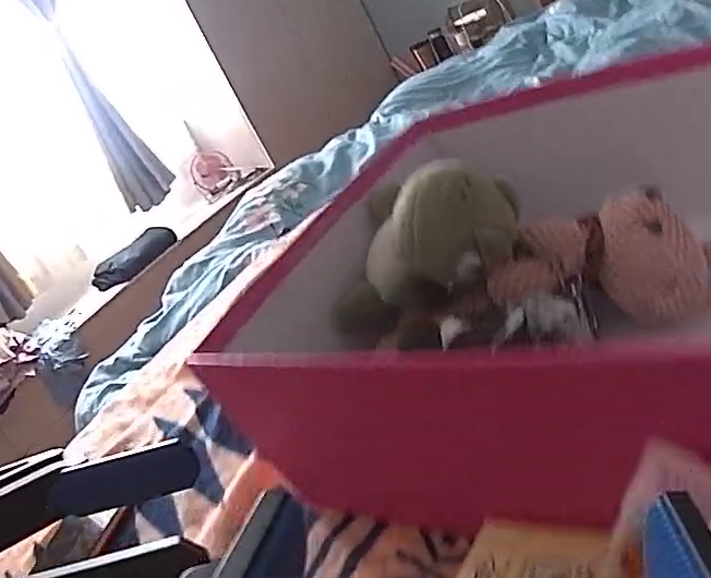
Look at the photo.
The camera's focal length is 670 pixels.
When you look at this photo, can you tell me which of the two, the spot at (635, 2) or the spot at (475, 43), is positioned farther away from the camera that took it?
spot at (475, 43)
Guess how far the spot at (99, 32) is from the lens. Give it in feet. Number only.
8.0
Please compare the spot at (107, 291) and the spot at (537, 488) and say which is nearer to the camera.
spot at (537, 488)
Which is the closer of the two, the spot at (534, 512) or the spot at (207, 474)?
spot at (534, 512)
